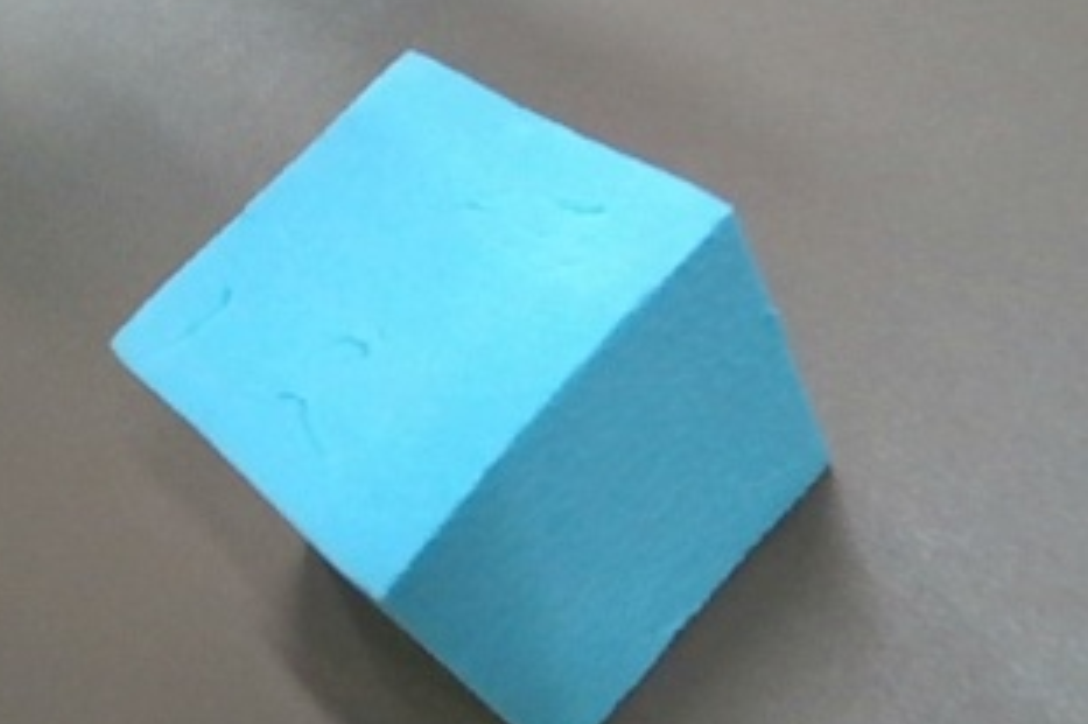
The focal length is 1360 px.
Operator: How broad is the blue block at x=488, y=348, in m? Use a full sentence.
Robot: The real-world width of the blue block at x=488, y=348 is close to 0.082m.
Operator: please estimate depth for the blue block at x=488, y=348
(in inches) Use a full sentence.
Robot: The range from the camera to the blue block at x=488, y=348 is 6.1in.
